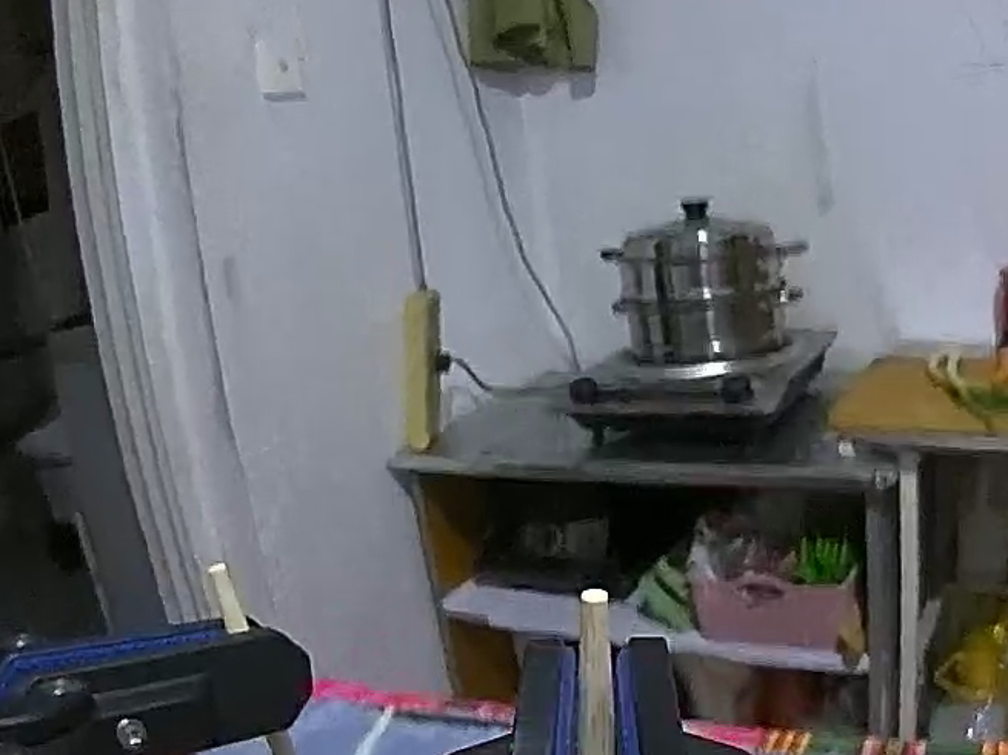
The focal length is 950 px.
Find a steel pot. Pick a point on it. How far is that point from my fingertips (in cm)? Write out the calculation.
Where the fingertips would meet: at (592, 691), depth ~ 12.9 cm
Steel pot: at (707, 291), depth ~ 130.3 cm
Ahead = object depth - fingertip depth = 130.3 - 12.9 = 117.4 cm
Right of the fingertips ~ 16.9 cm
Down from the fingertips ~ -23.0 cm
Total distance = sqrt(ahead**2 + right**2 + down**2) = sqrt(117.4**2 + 16.9**2 + (-23.0)**2) = 120.8 cm
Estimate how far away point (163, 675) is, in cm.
13.8
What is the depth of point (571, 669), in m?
0.11
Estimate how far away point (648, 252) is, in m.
1.32
